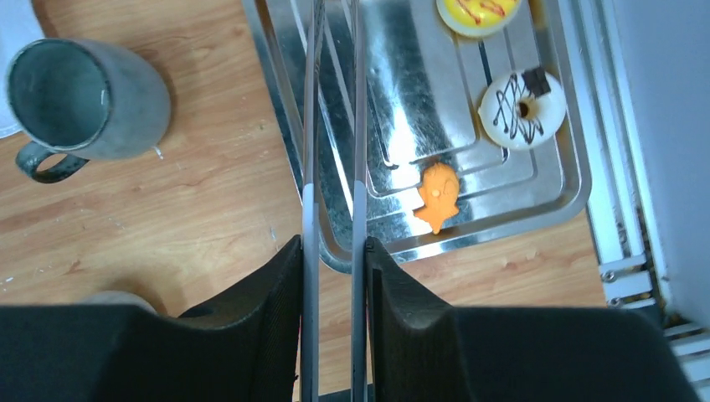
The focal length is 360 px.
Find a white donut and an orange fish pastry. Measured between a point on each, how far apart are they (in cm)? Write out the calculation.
White donut: pixel (521, 117), depth ≈ 32.0 cm
Orange fish pastry: pixel (439, 188), depth ≈ 31.9 cm
Gap across the image ≈ 9.6 cm
Depth gap = 32.0 - 31.9 = 0.1 cm
Straight-line distance = sqrt(gap across the image^2 + depth gap^2) = sqrt(9.6^2 + 0.1^2) = 9.6 cm
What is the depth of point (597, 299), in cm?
34.4
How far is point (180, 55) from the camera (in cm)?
33.5
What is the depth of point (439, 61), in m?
0.322
